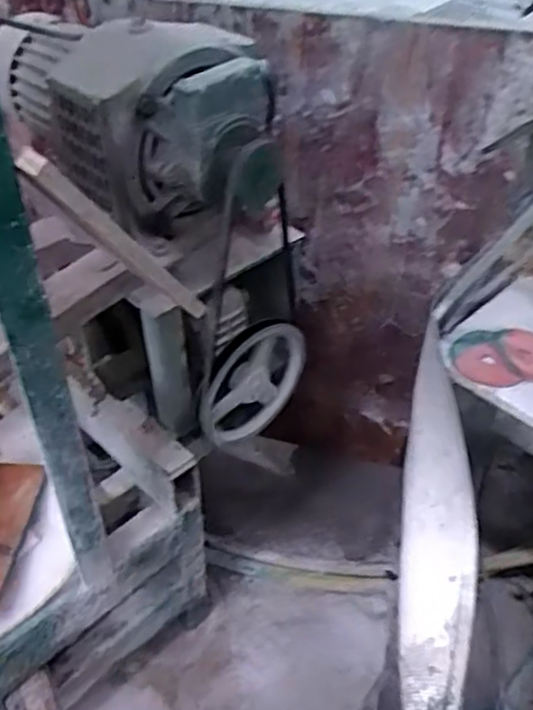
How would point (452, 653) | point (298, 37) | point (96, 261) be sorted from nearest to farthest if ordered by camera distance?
point (452, 653) < point (96, 261) < point (298, 37)

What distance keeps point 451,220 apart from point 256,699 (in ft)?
3.003

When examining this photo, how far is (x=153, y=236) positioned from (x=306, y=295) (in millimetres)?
456

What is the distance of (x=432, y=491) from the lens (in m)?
0.759

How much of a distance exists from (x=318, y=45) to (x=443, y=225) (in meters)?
0.340

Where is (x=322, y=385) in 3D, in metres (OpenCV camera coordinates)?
(0.120, 0.066, 1.454)

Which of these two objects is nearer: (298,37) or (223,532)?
(298,37)

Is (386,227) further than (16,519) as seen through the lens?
Yes

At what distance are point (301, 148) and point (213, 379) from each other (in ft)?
1.304

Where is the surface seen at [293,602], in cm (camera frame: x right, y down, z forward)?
(5.5, 49.7, 134.3)

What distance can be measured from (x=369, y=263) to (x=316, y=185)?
178mm

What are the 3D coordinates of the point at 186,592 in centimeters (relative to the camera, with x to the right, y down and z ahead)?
(-14.2, 42.1, 118.1)

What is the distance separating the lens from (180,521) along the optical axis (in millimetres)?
1035

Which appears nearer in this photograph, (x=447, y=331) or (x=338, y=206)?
(x=447, y=331)

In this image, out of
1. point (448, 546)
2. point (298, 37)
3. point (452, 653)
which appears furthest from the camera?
point (298, 37)

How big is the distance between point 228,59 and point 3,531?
0.684m

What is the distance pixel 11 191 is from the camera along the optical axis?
551 mm

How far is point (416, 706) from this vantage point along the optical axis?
0.590 meters

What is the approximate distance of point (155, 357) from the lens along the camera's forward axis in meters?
0.918

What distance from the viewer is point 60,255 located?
33.91 inches

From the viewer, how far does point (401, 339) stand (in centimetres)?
129.0

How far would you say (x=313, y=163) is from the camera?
1.071m

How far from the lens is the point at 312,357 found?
1407mm
